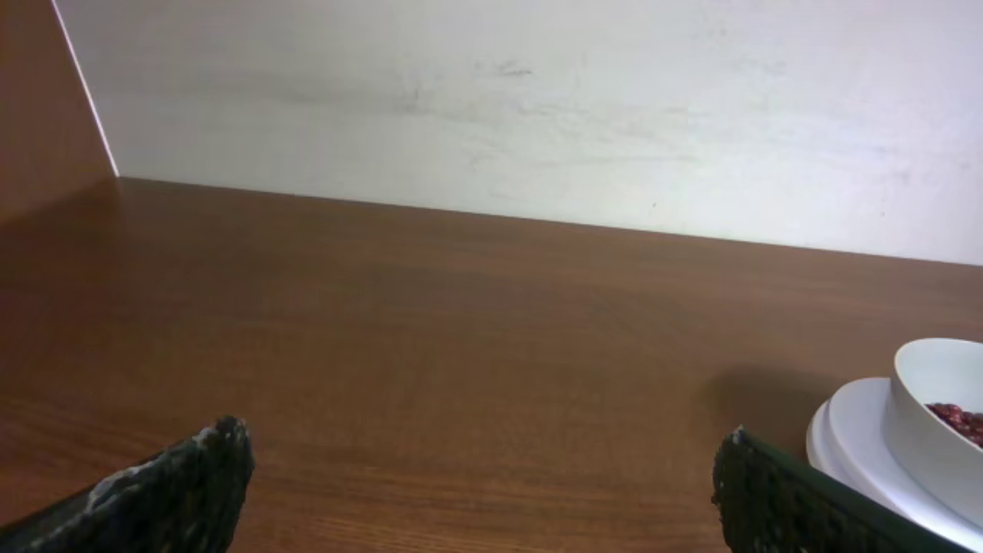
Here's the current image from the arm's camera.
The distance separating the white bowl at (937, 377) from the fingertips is 0.34 m.
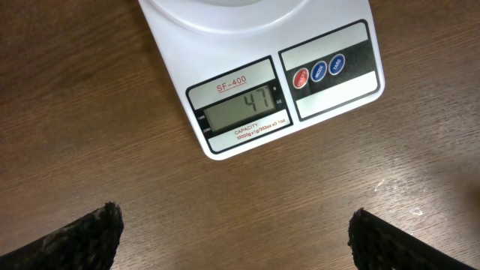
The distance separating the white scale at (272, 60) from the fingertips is 0.12 m.
